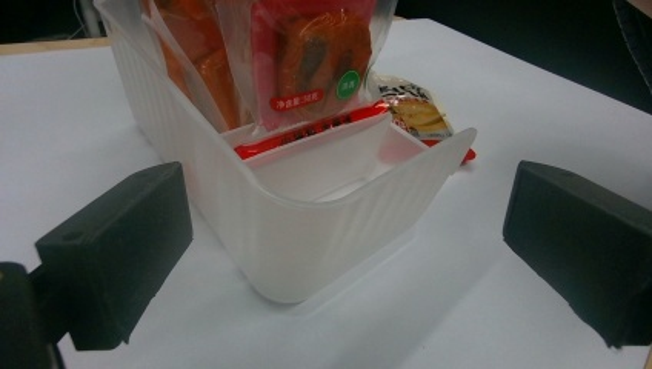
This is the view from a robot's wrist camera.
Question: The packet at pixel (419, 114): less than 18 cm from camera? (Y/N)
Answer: N.

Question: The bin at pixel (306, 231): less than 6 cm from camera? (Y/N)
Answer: N.

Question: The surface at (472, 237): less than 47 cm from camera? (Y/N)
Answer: Y.

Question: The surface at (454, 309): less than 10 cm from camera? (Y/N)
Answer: N.

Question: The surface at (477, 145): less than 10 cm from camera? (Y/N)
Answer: N.

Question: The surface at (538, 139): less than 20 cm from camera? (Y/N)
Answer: N.

